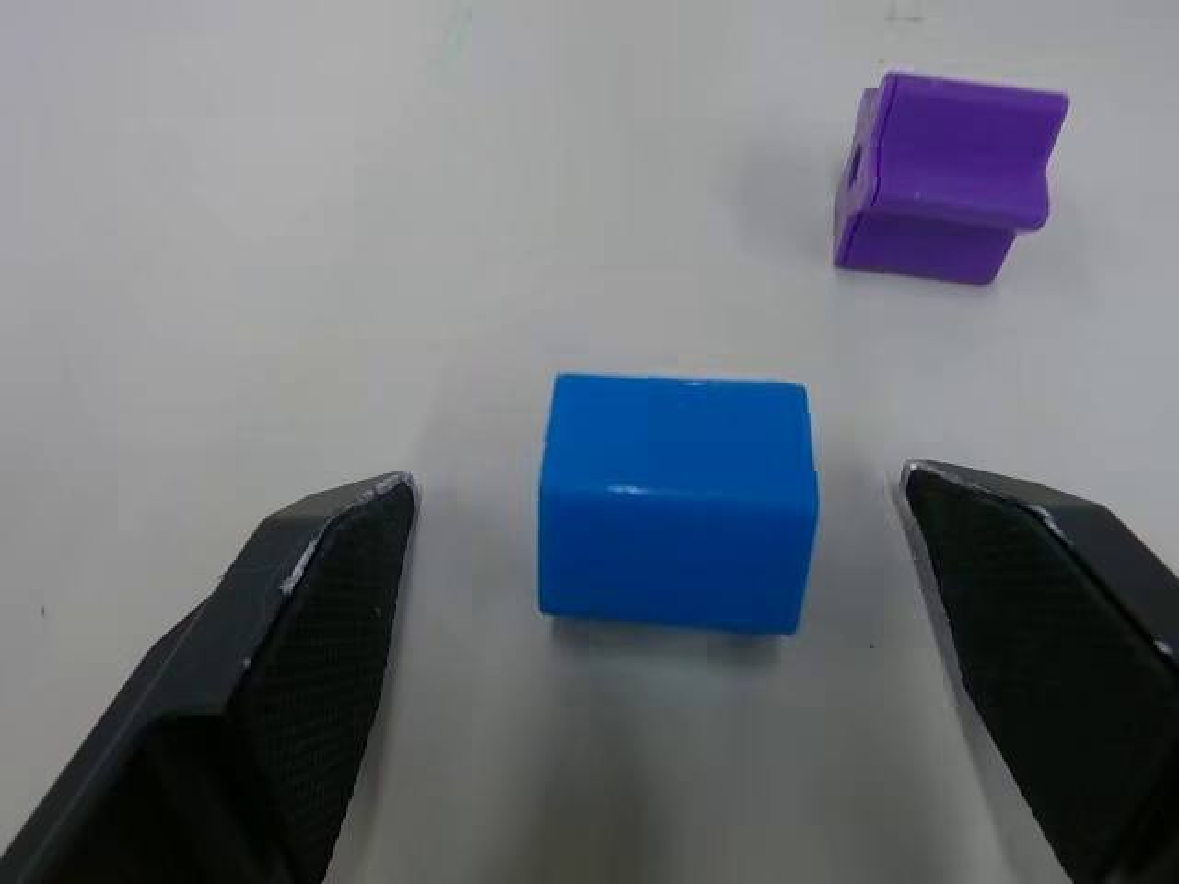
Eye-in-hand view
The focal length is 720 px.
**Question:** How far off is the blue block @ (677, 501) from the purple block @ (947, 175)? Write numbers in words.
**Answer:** three inches

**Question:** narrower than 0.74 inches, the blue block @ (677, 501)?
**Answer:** no

